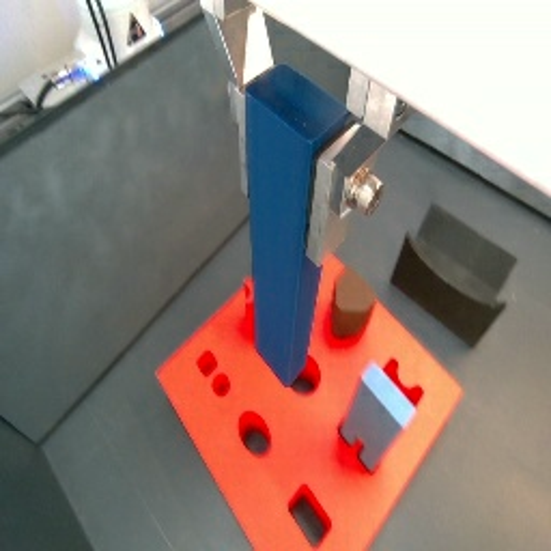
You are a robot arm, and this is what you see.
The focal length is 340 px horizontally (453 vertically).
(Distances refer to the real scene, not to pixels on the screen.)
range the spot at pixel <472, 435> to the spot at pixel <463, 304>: 4.4 inches
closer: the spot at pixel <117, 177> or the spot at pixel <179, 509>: The spot at pixel <179, 509>
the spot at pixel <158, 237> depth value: 17.4 inches
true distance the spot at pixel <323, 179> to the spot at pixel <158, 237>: 14.4 inches
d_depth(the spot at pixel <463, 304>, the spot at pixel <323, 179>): 10.9 inches
